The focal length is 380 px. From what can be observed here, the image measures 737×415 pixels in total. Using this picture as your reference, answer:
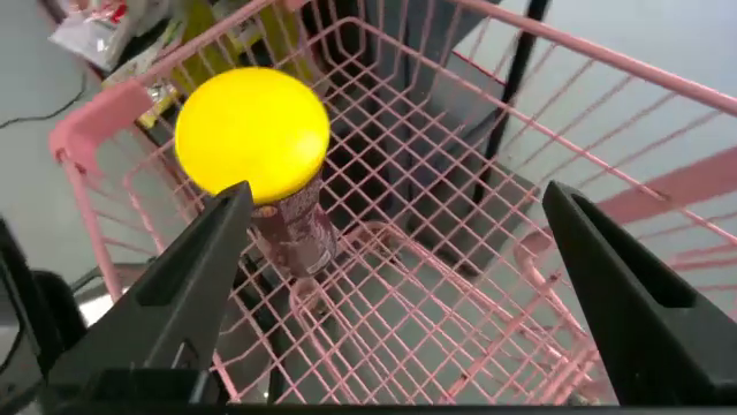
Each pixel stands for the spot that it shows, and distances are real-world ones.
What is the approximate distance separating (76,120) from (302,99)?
22.7 centimetres

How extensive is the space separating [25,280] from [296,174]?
0.424 metres

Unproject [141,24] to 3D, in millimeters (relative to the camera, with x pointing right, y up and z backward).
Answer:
(-345, 276, -568)

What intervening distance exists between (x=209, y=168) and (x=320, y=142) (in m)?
0.050

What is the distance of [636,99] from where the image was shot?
1057 millimetres

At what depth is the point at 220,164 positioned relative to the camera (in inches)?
6.45

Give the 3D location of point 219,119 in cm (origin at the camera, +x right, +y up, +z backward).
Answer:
(-6.7, 3.9, -16.9)

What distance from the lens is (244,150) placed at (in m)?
0.165

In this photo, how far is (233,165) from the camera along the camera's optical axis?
0.537 ft

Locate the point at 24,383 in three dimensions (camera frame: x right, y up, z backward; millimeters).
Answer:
(-305, -157, -333)

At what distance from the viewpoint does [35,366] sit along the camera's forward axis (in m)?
0.340

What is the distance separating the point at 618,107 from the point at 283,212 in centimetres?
118.4

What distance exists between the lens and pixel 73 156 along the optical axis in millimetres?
280

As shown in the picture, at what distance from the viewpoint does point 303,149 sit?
0.551 ft

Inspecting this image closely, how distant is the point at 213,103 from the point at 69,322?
0.425 m

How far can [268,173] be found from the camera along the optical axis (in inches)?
6.45

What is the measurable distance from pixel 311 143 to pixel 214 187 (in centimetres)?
4.6

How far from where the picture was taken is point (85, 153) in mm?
296
